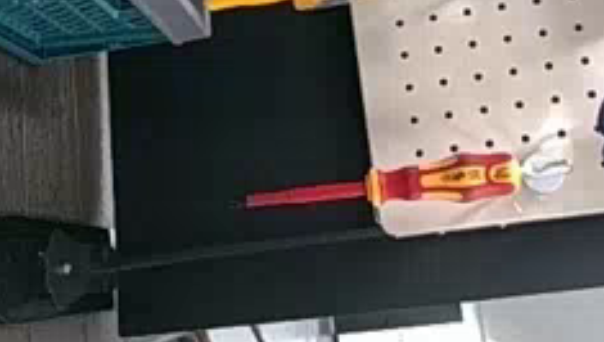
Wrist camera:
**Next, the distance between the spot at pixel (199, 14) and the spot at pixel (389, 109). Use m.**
about 0.18 m

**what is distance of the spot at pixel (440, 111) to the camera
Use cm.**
about 48 cm

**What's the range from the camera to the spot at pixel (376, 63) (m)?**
about 0.49 m

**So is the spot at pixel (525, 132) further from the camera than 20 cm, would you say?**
yes

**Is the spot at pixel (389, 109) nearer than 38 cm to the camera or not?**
no

